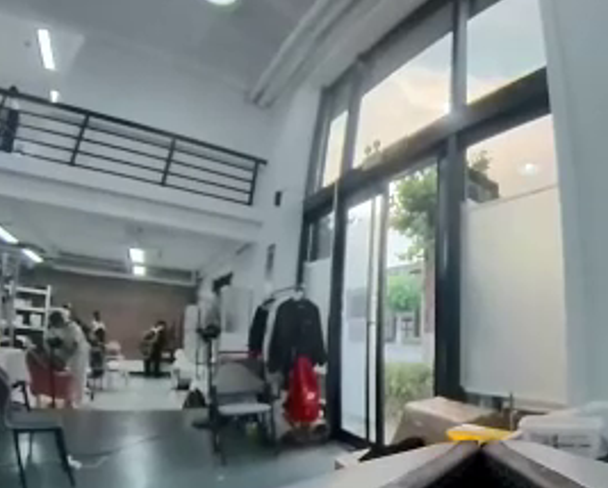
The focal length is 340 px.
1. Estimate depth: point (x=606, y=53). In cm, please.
approx. 106.9 centimeters
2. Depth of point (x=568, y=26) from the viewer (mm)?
approx. 1287 millimeters
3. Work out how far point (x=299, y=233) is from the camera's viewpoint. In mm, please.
approx. 4489 millimeters
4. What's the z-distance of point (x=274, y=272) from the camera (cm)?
approx. 432.7 centimeters
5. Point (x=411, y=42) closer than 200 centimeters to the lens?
no
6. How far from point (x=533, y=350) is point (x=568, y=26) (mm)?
approx. 1805 millimeters
